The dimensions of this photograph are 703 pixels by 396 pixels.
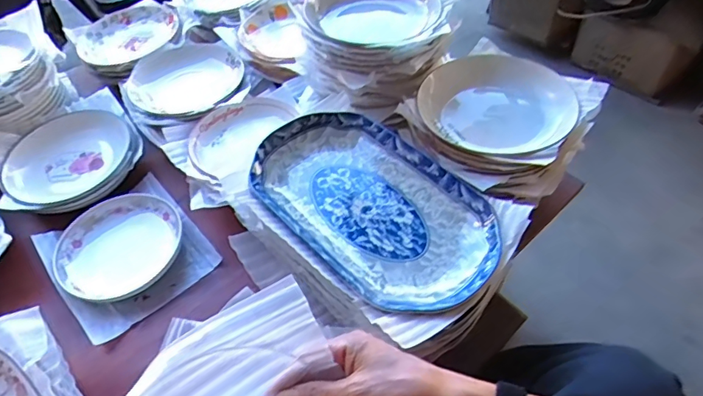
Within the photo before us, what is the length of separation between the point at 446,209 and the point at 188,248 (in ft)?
1.239

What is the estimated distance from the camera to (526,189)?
1.874ft

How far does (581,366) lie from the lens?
0.401m

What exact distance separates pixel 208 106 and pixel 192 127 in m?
0.069

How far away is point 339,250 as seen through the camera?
0.507m

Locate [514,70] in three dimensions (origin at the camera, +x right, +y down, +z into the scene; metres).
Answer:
(0.239, -0.186, 0.693)

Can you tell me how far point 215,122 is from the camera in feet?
2.530

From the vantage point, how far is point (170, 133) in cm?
72.7

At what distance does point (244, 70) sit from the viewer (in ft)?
2.738

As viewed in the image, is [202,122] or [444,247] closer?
[444,247]

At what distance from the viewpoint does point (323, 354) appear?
0.374m

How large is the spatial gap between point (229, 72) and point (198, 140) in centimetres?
16.7

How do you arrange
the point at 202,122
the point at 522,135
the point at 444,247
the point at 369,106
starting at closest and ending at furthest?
the point at 444,247 < the point at 522,135 < the point at 369,106 < the point at 202,122

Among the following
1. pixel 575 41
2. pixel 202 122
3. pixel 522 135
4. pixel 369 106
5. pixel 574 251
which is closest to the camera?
pixel 522 135

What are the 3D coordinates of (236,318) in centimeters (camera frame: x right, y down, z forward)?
(-8.8, 9.2, 36.3)

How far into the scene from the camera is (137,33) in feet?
3.151

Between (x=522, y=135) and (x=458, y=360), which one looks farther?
(x=458, y=360)

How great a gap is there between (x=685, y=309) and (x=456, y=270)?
3.224 feet

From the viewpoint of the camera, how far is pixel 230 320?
361 mm

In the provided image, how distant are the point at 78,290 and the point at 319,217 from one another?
35.6 cm

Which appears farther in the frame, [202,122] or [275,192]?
[202,122]

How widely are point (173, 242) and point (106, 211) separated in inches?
5.18

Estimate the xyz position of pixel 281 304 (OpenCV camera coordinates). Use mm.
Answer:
(-55, 84, 374)
